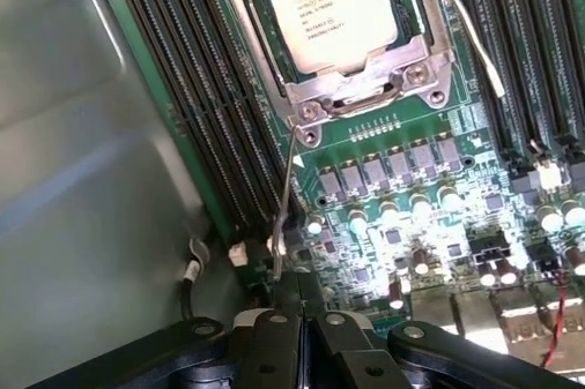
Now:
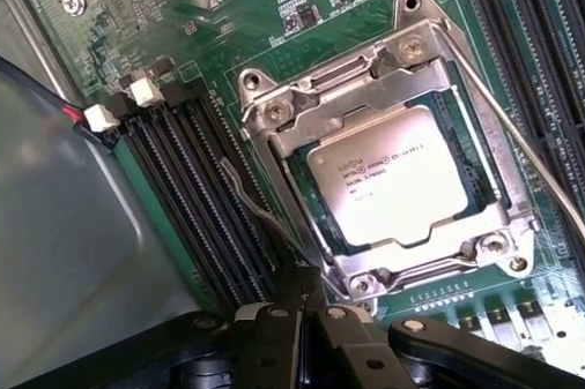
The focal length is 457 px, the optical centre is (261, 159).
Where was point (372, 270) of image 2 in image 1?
[317, 97]
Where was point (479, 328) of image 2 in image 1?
[404, 156]
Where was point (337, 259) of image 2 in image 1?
[288, 87]
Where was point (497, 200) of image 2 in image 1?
[422, 34]
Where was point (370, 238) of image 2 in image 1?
[316, 66]
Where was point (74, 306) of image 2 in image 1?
[64, 90]
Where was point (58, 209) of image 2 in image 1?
[54, 14]
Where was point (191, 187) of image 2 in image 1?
[169, 21]
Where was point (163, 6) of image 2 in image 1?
out of view
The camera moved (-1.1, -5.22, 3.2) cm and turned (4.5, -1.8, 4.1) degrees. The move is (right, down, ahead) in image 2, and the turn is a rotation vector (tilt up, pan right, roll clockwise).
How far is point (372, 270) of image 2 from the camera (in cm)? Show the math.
Same point in image 1: (317, 97)
Lens distortion: small
Without the rotation = (317, 97) rotated by (-4.5, 1.8, -4.1) degrees = (328, 129)
Disparity in y = 129 - 270 = -141 px
Pixels from centre = 129 - 159 = -30 px
Depth = (focal length * move down - pixels from centre * move ahead) / disparity = (457 * (-5.22) - (-30) * 3.2) / (-141) = (-2385.54 - (-96)) / (-141) = -2289.54 / (-141) = 16.2 cm
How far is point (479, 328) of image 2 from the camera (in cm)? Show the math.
Same point in image 1: (404, 156)
Lens distortion: small
Without the rotation = (404, 156) rotated by (-4.5, 1.8, -4.1) degrees = (421, 181)
Disparity in y = 181 - 328 = -147 px
Pixels from centre = 181 - 159 = 22 px
Depth = (focal length * move down - pixels from centre * move ahead) / disparity = (457 * (-5.22) - 22 * 3.2) / (-147) = (-2385.54 - 70.4) / (-147) = -2455.94 / (-147) = 16.7 cm
